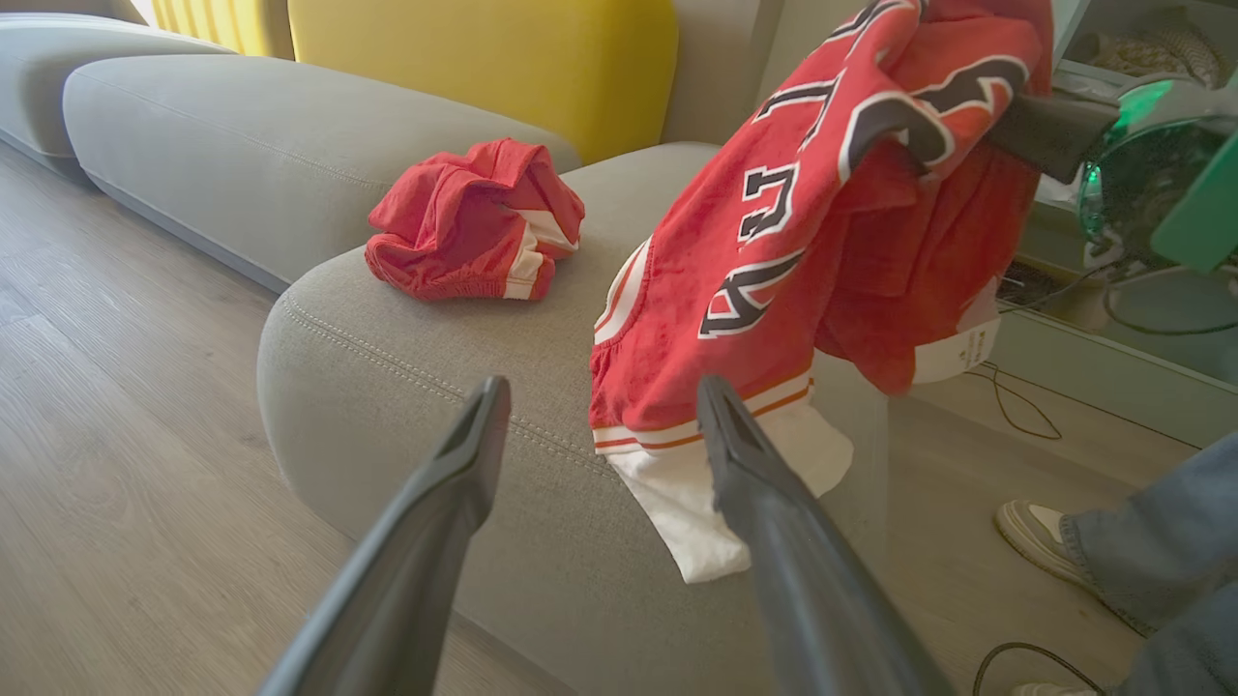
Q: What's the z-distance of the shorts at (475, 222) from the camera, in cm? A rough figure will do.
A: 38 cm
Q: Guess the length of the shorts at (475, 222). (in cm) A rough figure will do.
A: 19 cm
